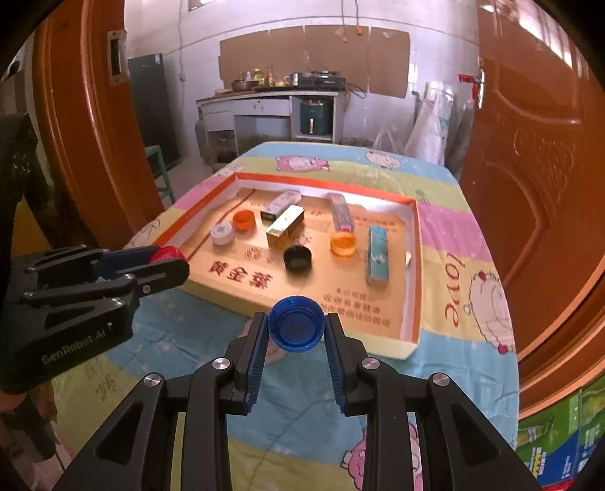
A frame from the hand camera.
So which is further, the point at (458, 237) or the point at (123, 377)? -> The point at (458, 237)
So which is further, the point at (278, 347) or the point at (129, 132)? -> The point at (129, 132)
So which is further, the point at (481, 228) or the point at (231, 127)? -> The point at (231, 127)
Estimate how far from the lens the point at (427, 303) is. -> About 21 centimetres
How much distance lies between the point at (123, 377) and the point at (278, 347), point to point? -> About 16 centimetres
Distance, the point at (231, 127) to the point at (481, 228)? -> About 187 centimetres
